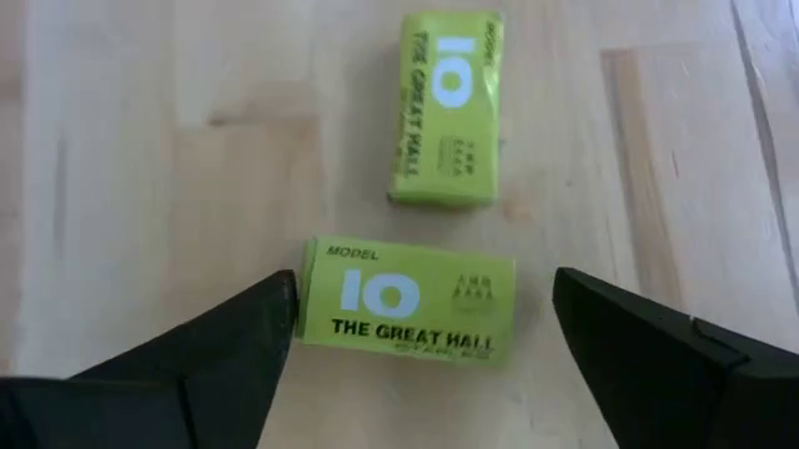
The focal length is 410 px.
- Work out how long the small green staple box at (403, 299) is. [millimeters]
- 52 mm
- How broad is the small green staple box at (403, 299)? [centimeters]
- 2.6 cm
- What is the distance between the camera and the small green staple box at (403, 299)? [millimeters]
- 99 mm
